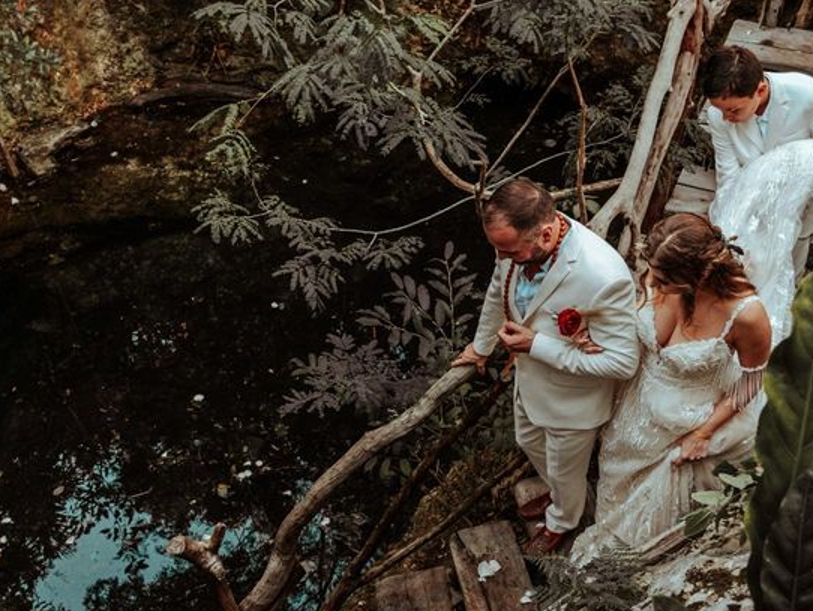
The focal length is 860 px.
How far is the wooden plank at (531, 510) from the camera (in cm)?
390.2
